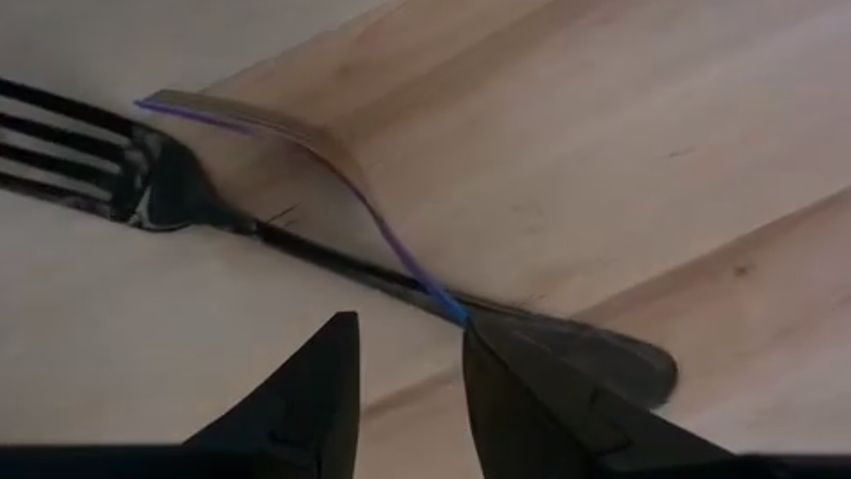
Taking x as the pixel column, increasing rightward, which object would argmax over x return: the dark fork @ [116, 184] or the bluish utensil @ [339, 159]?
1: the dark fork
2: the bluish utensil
2
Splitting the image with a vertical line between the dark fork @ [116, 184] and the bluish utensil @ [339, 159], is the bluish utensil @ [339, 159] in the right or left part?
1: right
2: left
1
